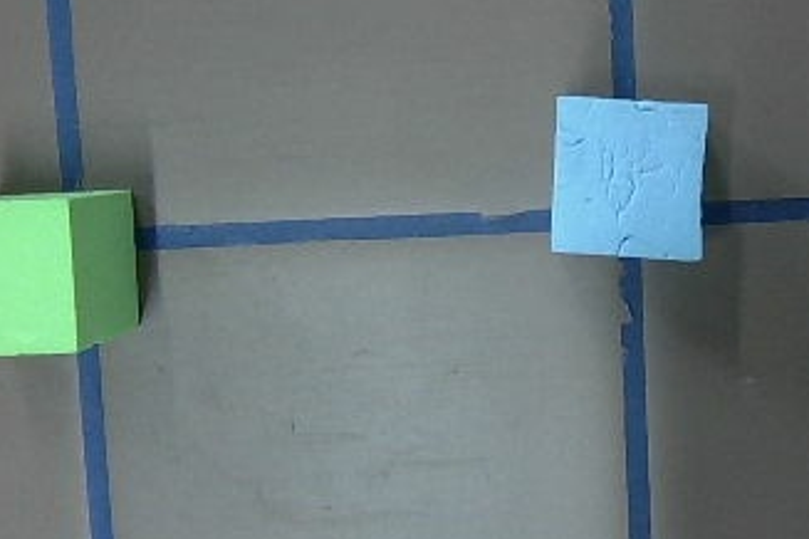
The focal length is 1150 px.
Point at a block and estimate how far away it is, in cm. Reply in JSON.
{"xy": [21, 273], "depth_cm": 45.0}
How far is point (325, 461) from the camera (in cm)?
50.9
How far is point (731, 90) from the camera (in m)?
0.49
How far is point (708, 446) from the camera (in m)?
0.51
